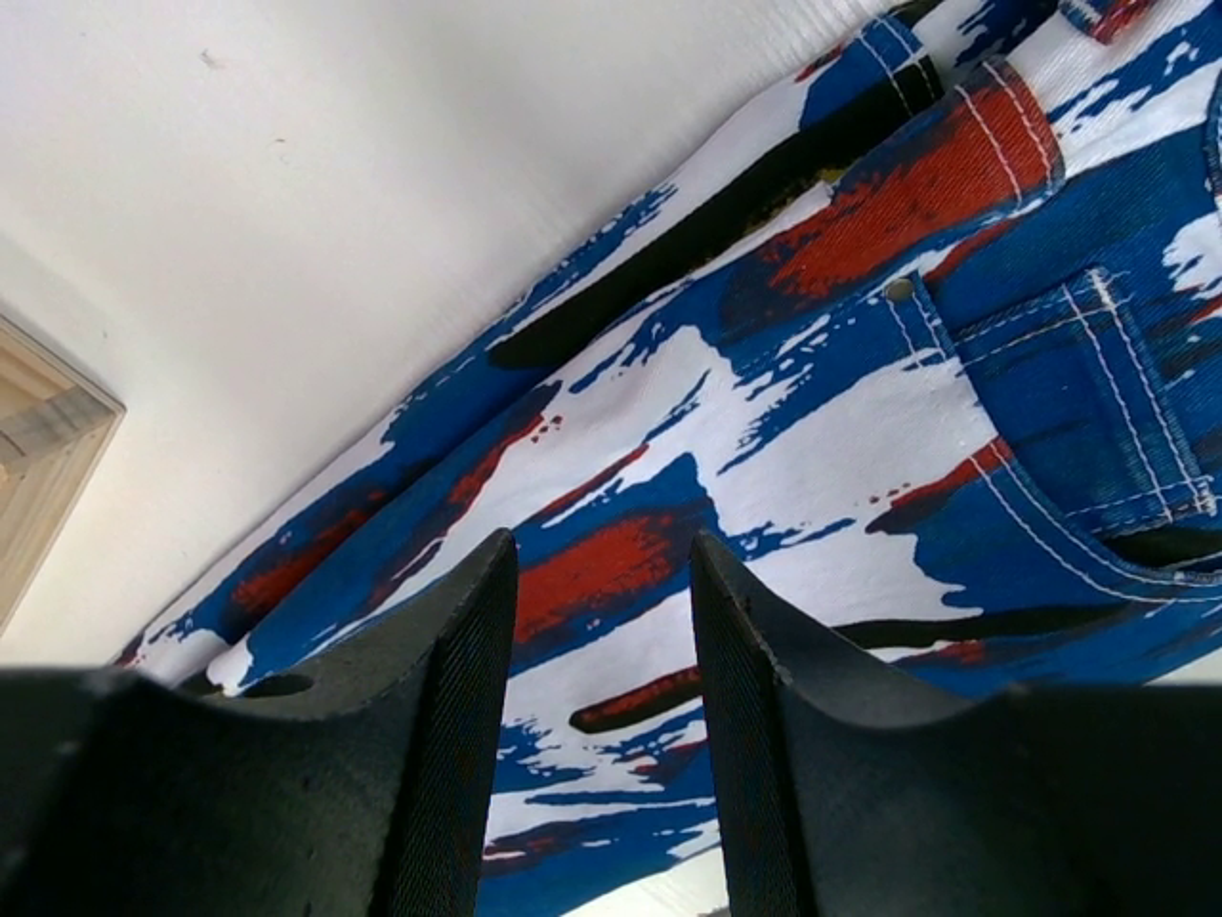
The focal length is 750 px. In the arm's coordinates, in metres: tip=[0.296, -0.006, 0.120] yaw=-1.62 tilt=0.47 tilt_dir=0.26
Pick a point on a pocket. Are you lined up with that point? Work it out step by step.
Pocket: at (1070, 383)
Spot straight below the gripper: (644, 409)
Error right in the image ≈ 0.110 m
Error up in the image ≈ 0.018 m
Image right, in the arm's axes = (cos(yaw), sin(yaw)) = (cos(-1.62), sin(-1.62)) = (-0.049, -0.999)
Image up, in the arm's axes = (-sin(yaw), cos(yaw)) = (0.999, -0.049)
Move = error right * image right + error up * image up = 0.110 * (-0.049, -0.999) + 0.018 * (0.999, -0.049) = (0.013, -0.111) m
Target = tip + move = (0.296, -0.006) + (0.013, -0.111) = (0.309, -0.117) m
Distance to move = sqrt(0.013^2 + (-0.111)^2) = 0.112 m
Lined up (within 0.02 m)? 0.112 >= 0.02, so no
